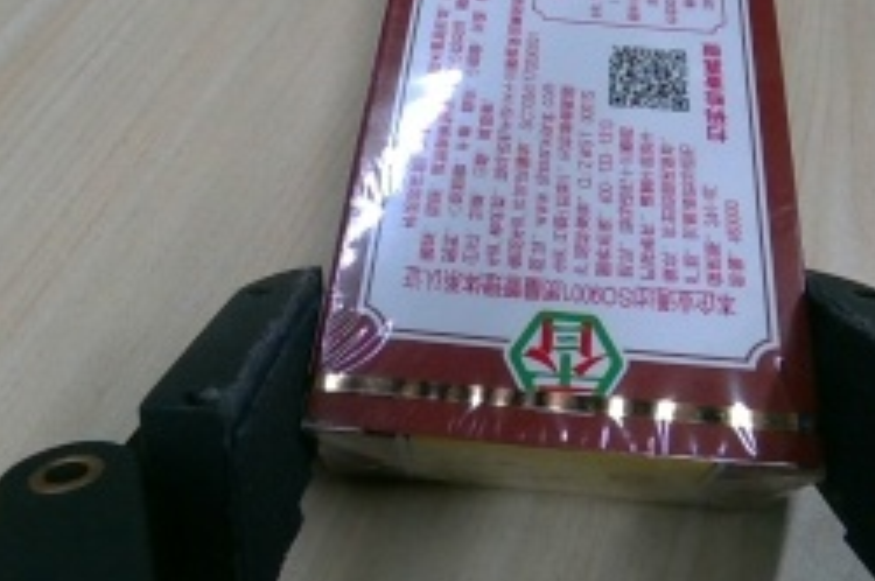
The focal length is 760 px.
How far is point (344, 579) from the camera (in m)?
0.101
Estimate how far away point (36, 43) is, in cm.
14.1
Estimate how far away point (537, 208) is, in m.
0.087
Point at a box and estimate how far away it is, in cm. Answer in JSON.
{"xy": [565, 351], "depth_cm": 8.0}
